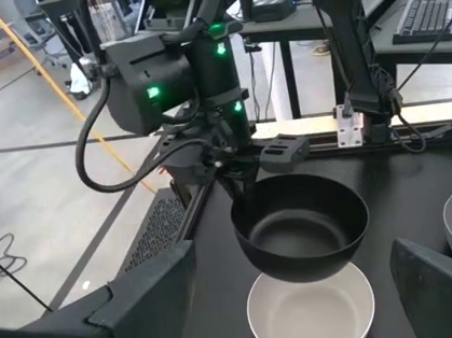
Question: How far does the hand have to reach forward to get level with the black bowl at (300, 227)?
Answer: About 32.3 cm

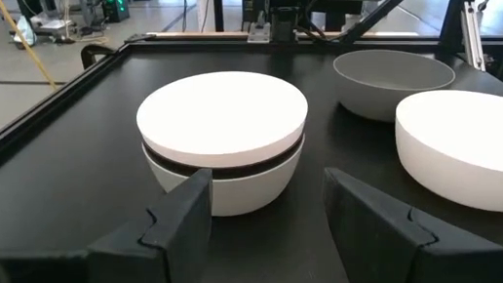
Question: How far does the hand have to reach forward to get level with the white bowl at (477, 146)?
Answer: About 22.8 cm

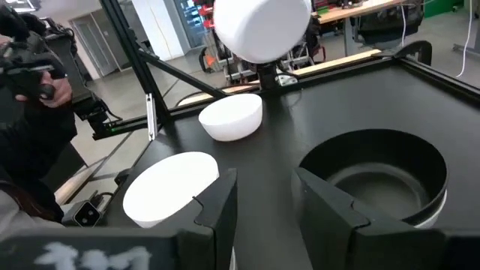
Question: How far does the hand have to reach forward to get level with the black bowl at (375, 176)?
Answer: About 21.4 cm

